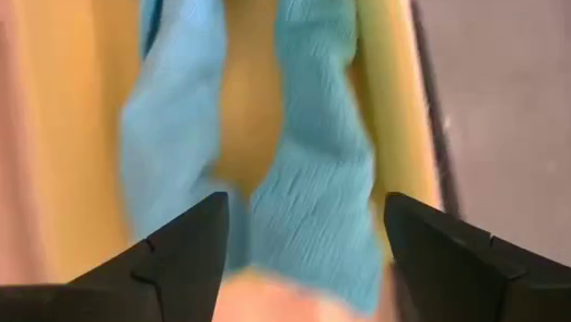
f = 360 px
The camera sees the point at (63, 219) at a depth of 9.1 in.
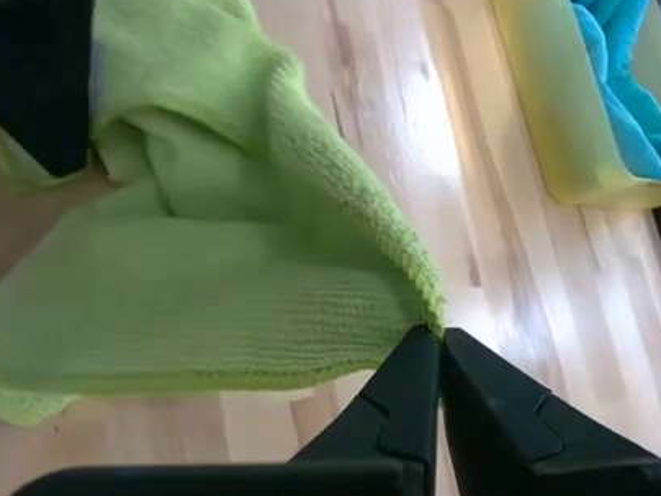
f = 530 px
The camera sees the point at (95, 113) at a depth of 7.1 in.
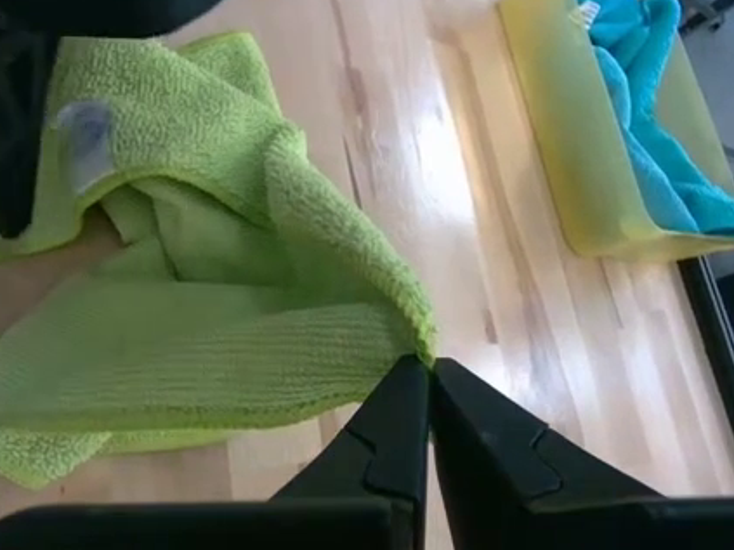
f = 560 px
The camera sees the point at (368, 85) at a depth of 13.8 in.
